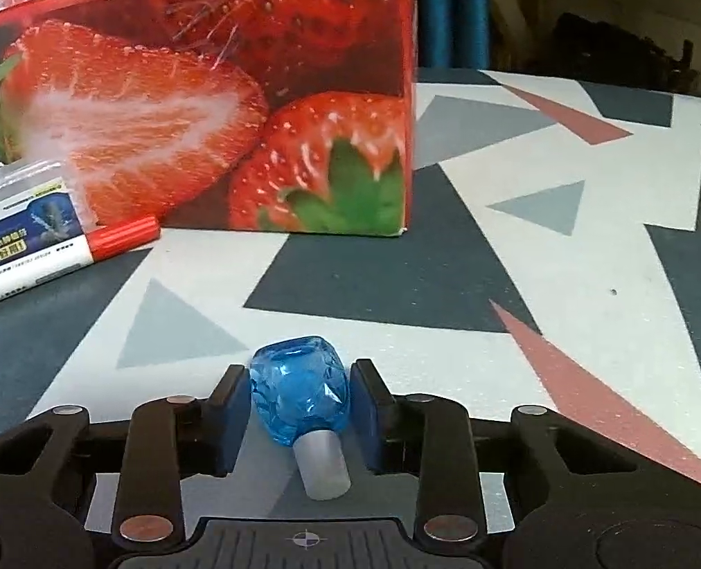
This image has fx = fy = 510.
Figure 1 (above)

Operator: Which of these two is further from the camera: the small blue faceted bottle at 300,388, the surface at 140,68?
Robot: Farther: the surface at 140,68
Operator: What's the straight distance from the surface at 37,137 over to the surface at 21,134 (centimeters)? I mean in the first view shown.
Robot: I get 1.1 cm.
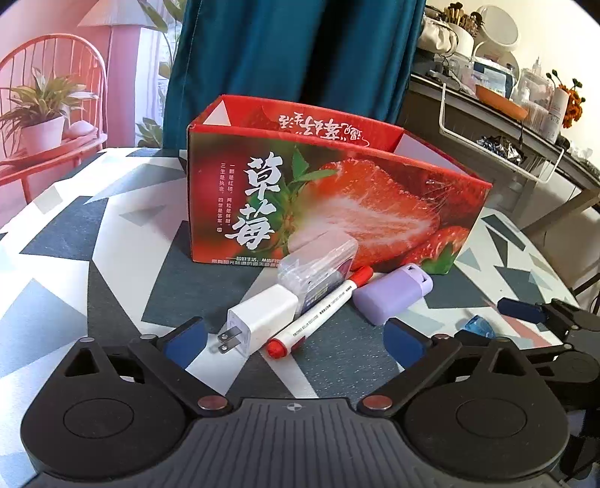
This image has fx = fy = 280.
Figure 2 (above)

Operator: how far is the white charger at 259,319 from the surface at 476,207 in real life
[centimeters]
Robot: Roughly 25.5 cm in a straight line.
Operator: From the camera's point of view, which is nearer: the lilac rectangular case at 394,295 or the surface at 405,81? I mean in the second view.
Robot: I'd say the lilac rectangular case at 394,295.
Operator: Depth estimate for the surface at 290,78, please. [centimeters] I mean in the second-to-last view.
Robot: Roughly 20.2 cm.
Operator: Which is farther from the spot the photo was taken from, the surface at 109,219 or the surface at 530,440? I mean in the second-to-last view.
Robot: The surface at 109,219 lies farther out.
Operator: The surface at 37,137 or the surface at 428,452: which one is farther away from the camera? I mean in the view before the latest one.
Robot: The surface at 37,137, by depth.
